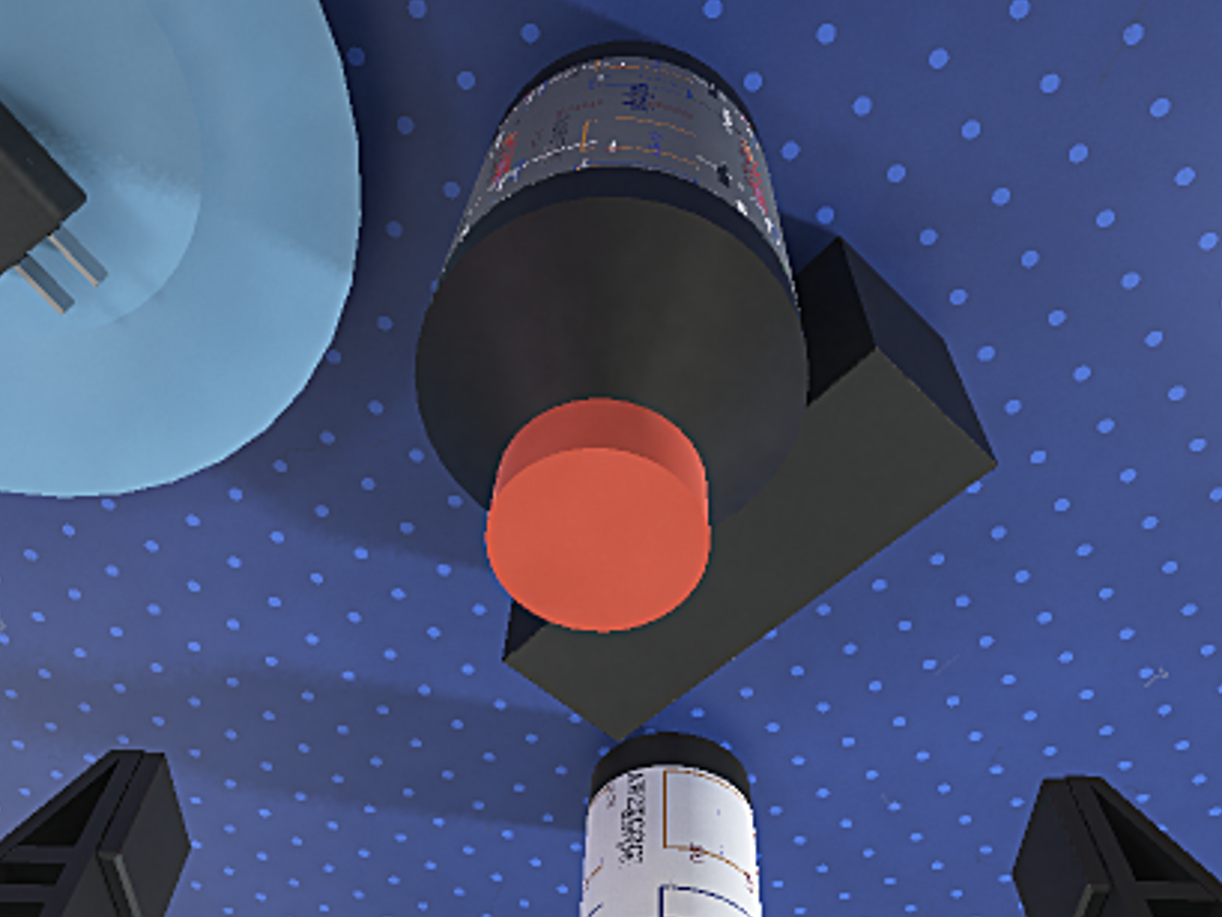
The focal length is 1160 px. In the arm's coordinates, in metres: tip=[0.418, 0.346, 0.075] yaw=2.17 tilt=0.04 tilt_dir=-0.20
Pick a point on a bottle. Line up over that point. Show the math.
Bottle: pixel (613, 336)
Spot straight below the gripper: (609, 590)
Offset right in the picture ≈ -0.001 m
Offset up in the picture ≈ 0.027 m
Picture right, in the arm's axes = (cos(yaw), sin(yaw)) = (cos(2.17), sin(2.17)) = (-0.564, 0.826)
Picture up, in the arm's axes = (-sin(yaw), cos(yaw)) = (-0.826, -0.564)
Move = offset right * picture right + offset up * picture up = -0.001 * (-0.564, 0.826) + 0.027 * (-0.826, -0.564) = (-0.022, -0.016) m
Target = tip + move = (0.418, 0.346) + (-0.022, -0.016) = (0.396, 0.330) m
Length of the move = sqrt((-0.022)^2 + (-0.016)^2) = 0.027 m
Lined up before the move (within 0.02 m)? 0.027 >= 0.02, so no
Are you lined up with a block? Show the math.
Block: pixel (808, 521)
Spot straight below the gripper: (609, 590)
Offset right in the picture ≈ 0.040 m
Offset up in the picture ≈ -0.043 m, ignoring height (the point only appears above the landing spot because of the viewpoint)
Picture right, in the arm's axes = (cos(yaw), sin(yaw)) = (cos(2.17), sin(2.17)) = (-0.564, 0.826)
Picture up, in the arm's axes = (-sin(yaw), cos(yaw)) = (-0.826, -0.564)
Move = offset right * picture right + offset up * picture up = 0.040 * (-0.564, 0.826) + (-0.043) * (-0.826, -0.564) = (0.013, 0.057) m
Target = tip + move = (0.418, 0.346) + (0.013, 0.057) = (0.431, 0.403) m
Length of the move = sqrt(0.013^2 + 0.057^2) = 0.058 m
Lined up (within 0.02 m)? 0.058 >= 0.02, so no
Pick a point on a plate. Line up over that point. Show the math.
Plate: pixel (85, 49)
Spot straight below the gripper: (609, 590)
Offset right in the picture ≈ -0.121 m
Offset up in the picture ≈ 0.039 m
Picture right, in the arm's axes = (cos(yaw), sin(yaw)) = (cos(2.17), sin(2.17)) = (-0.564, 0.826)
Picture up, in the arm's axes = (-sin(yaw), cos(yaw)) = (-0.826, -0.564)
Move = offset right * picture right + offset up * picture up = -0.121 * (-0.564, 0.826) + 0.039 * (-0.826, -0.564) = (0.036, -0.122) m
Target = tip + move = (0.418, 0.346) + (0.036, -0.122) = (0.454, 0.224) m
Length of the move = sqrt(0.036^2 + (-0.122)^2) = 0.127 m
Lined up before the move (within 0.02 m)? 0.127 >= 0.02, so no
